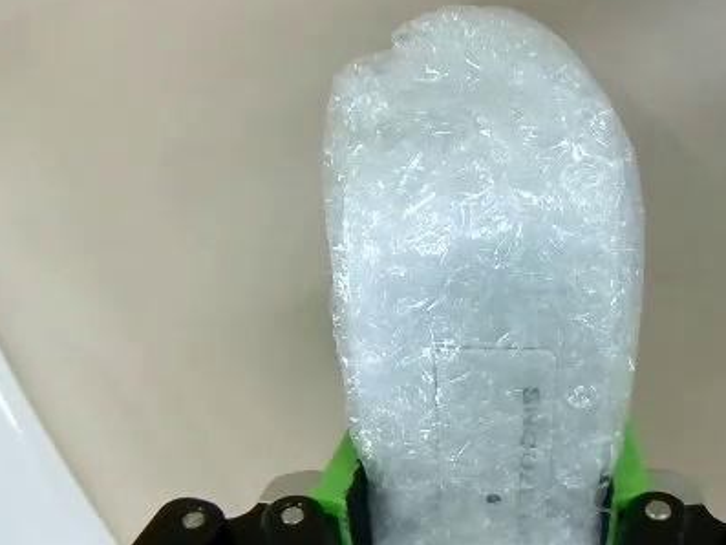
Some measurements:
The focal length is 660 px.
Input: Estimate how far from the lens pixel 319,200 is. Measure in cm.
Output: 20cm
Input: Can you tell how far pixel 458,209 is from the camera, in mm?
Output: 103mm
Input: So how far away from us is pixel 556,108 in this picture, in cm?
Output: 10cm
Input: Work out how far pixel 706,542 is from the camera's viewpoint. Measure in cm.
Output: 9cm
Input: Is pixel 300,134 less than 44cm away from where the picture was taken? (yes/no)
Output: yes
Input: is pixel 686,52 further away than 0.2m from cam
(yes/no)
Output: no
